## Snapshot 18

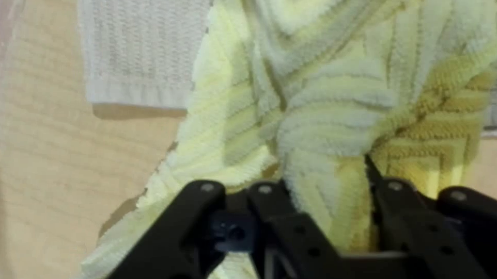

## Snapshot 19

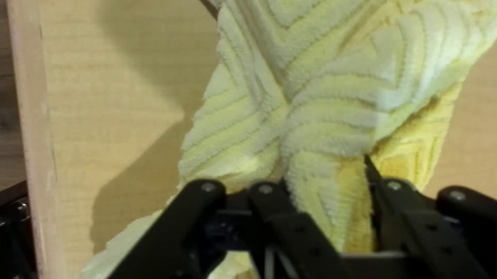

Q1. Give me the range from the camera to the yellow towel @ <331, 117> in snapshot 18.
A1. Roughly 13.0 cm.

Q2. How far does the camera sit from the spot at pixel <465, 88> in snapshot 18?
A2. Roughly 14.5 cm.

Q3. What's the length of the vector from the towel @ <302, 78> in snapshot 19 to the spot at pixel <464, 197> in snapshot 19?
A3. Roughly 6.8 cm.

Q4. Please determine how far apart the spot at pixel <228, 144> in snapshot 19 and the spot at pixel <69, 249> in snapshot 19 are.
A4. Roughly 16.0 cm.

